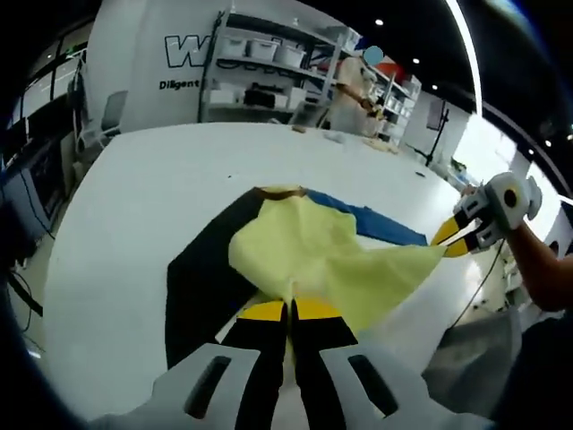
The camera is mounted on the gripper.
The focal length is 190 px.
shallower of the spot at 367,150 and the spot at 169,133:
the spot at 169,133
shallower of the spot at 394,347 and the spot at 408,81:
the spot at 394,347
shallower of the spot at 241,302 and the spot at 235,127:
the spot at 241,302
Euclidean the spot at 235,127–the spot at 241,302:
33.2 in
